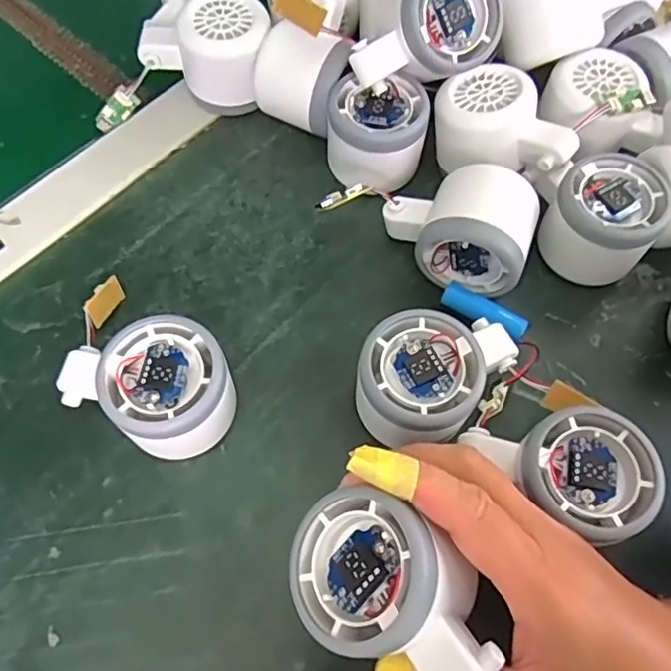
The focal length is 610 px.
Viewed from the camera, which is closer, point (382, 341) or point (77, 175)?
point (382, 341)

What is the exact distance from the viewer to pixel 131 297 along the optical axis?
35.2 cm

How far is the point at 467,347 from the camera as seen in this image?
28.9 cm

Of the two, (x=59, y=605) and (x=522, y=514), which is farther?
(x=59, y=605)

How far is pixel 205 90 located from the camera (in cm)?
38.7

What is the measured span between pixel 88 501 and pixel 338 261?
0.189 meters

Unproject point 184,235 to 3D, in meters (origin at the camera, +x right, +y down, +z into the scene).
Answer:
(-0.092, -0.061, 0.370)

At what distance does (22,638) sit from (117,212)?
0.774ft

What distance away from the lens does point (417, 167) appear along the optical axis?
0.378 metres

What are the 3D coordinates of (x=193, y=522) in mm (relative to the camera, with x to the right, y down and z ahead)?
(-70, 93, 300)

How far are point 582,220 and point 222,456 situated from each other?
22.8 centimetres

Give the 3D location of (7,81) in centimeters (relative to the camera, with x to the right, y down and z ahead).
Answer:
(-30.0, -23.2, 55.4)

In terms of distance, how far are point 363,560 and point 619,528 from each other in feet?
0.367

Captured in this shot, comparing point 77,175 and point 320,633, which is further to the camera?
point 77,175

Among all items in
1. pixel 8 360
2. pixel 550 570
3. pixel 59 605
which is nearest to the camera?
pixel 550 570

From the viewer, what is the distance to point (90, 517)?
301 mm

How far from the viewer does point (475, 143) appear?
35.0 centimetres

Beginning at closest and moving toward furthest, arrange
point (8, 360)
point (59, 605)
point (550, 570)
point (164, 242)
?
point (550, 570) < point (59, 605) < point (8, 360) < point (164, 242)

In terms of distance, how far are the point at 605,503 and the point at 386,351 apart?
0.117 meters

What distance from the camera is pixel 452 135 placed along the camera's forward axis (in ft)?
1.166

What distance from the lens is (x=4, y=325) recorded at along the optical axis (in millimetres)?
340

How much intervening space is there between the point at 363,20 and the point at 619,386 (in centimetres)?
27.7

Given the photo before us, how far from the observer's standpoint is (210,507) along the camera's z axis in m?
0.304
